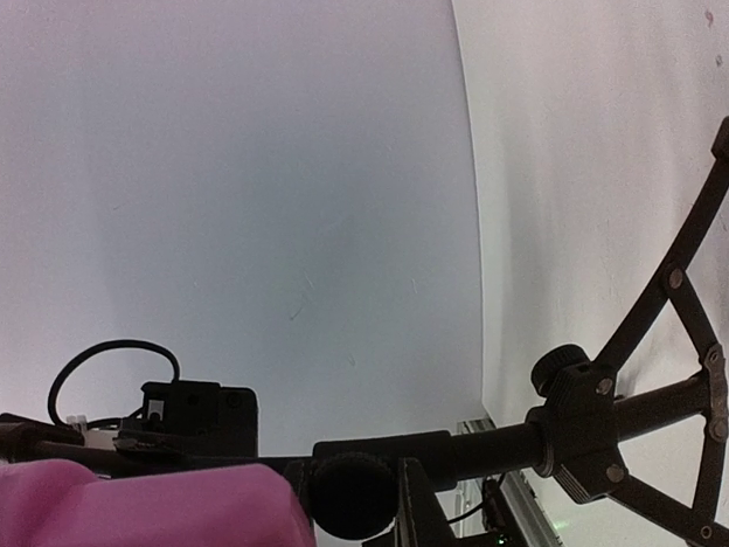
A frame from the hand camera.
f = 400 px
distance from camera to the surface at (574,403)? -> 9.6 cm.
I want to know how far the surface at (665,276) is from the camera. -> 9.5 cm.
How long would a straight line from the surface at (373,182) to the surface at (458,359) be? -> 23.8 cm.
Find the distance between the surface at (405,383) and the camera. -> 49.0 cm.
Along the viewing direction, how far away is the surface at (176,134)? -> 41.9 cm.
camera to the surface at (324,18) distance pls -> 39.9 cm.
What's the depth to the surface at (458,359)? -> 48.6 cm.
